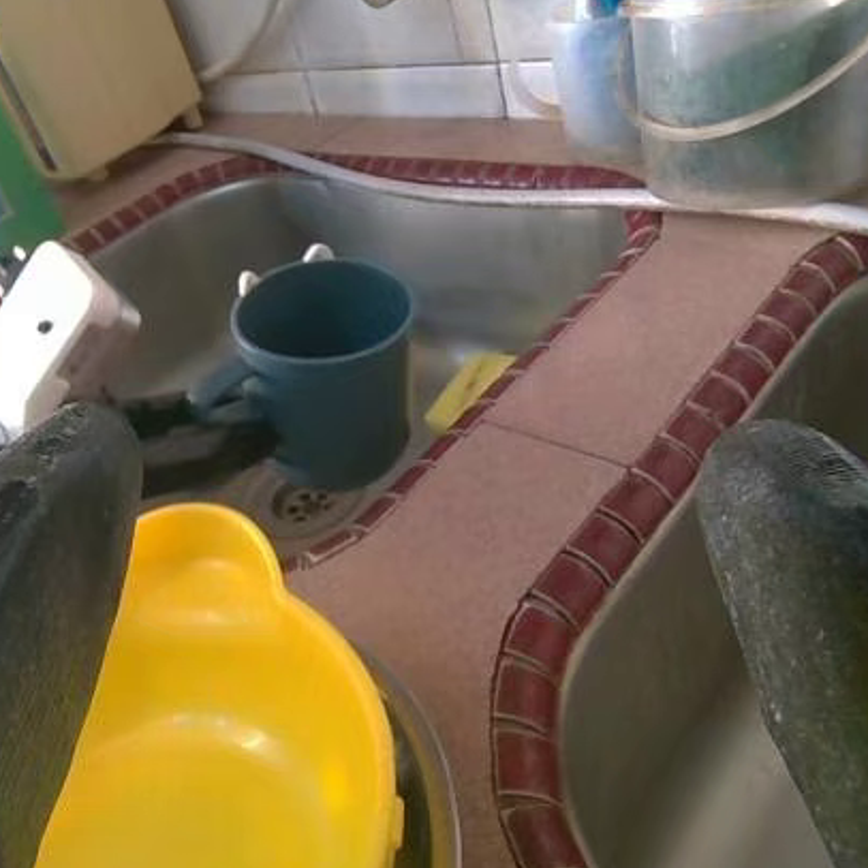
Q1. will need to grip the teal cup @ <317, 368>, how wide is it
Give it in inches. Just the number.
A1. 3.6

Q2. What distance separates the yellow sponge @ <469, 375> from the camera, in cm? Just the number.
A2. 57.7

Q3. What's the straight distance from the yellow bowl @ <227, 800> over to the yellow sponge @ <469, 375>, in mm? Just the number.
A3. 414

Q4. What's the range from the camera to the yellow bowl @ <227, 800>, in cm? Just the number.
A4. 19.3

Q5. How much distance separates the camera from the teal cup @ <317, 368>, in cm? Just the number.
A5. 36.2

